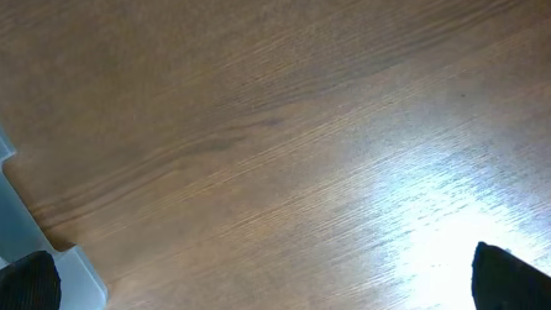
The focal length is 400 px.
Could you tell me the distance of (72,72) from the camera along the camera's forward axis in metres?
0.34

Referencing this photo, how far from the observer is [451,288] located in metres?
0.42

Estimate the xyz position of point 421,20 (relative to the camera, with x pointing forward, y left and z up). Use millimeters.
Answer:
(359, -131, 121)

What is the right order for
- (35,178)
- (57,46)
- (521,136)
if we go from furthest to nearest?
1. (521,136)
2. (35,178)
3. (57,46)

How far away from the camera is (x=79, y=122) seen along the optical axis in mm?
353

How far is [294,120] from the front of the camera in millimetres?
369

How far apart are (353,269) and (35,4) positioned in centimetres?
38.4

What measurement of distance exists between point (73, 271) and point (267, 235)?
18.2 cm

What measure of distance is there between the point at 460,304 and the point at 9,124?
469mm

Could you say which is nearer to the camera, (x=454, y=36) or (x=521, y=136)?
(x=454, y=36)

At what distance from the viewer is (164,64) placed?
348 millimetres

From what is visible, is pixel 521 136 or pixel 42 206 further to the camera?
pixel 521 136

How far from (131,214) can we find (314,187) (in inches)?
6.88

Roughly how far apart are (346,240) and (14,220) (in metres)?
0.31

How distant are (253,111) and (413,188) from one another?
168 mm

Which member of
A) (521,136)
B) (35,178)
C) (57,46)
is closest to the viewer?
(57,46)

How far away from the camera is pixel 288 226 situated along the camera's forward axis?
391 mm

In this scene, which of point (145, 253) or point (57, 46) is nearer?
point (57, 46)

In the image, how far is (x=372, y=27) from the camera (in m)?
0.36

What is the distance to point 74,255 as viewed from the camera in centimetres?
37.2

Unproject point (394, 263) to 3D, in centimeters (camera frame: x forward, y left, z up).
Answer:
(40.8, -11.6, -10.6)

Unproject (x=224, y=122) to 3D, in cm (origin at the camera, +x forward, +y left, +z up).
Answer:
(36.4, 4.7, 3.0)

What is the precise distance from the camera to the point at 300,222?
1.283ft
